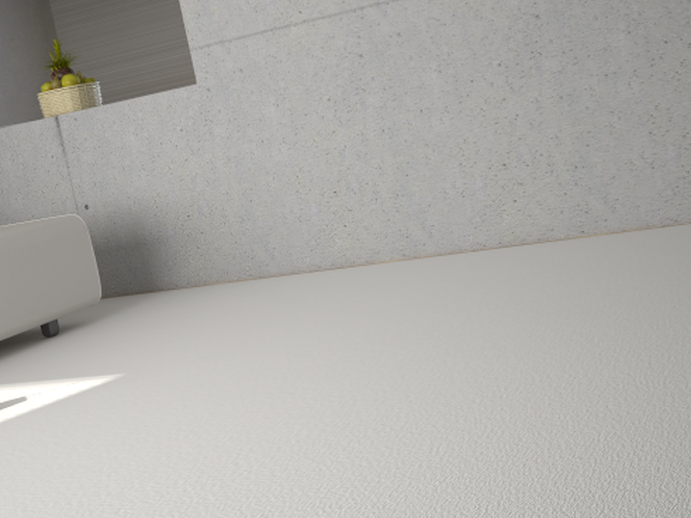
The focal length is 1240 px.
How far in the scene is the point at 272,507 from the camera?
2.69 metres

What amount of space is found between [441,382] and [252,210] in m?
2.89

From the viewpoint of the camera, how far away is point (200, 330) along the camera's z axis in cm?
509

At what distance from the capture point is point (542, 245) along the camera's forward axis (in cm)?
539

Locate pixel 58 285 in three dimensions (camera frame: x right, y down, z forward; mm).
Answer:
(-1301, 116, 5671)

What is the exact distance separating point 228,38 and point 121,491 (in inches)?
134

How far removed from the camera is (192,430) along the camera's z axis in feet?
11.5

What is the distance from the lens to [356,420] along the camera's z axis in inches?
127

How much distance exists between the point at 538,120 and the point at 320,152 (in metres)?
1.11

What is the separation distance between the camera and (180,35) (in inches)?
435

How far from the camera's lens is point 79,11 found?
1153cm

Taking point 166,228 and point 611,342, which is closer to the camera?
point 611,342

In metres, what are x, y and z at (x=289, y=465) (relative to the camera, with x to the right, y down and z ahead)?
(-0.13, 0.48, 2.97)

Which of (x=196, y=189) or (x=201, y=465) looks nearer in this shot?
(x=201, y=465)

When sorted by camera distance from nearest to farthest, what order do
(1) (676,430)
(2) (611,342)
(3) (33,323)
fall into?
1. (1) (676,430)
2. (2) (611,342)
3. (3) (33,323)

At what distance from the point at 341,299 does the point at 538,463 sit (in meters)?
2.56

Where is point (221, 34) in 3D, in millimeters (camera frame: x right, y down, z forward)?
(-608, -1100, 6039)

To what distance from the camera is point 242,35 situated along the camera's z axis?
19.6ft

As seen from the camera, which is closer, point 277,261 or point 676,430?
point 676,430

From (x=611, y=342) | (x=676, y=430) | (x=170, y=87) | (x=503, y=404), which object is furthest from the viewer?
(x=170, y=87)

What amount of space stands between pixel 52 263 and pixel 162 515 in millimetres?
3055

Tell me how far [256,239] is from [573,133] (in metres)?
1.73

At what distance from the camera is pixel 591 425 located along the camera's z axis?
278 cm
